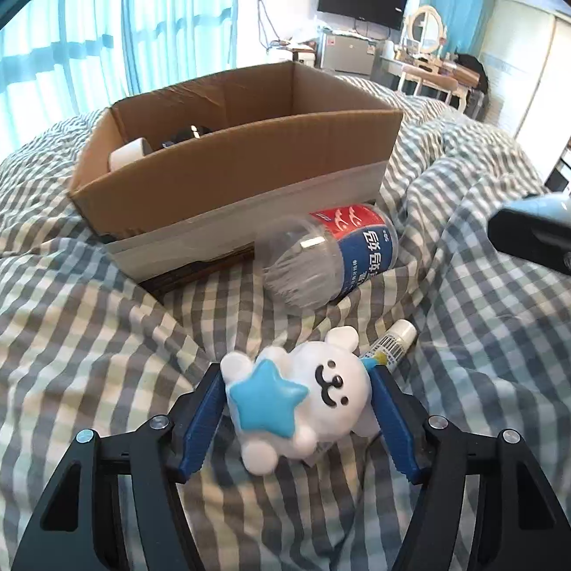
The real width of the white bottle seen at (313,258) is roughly 5.6 cm.
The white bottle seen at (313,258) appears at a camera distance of 15.7 cm.
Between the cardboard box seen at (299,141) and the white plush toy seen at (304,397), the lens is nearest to the white plush toy.
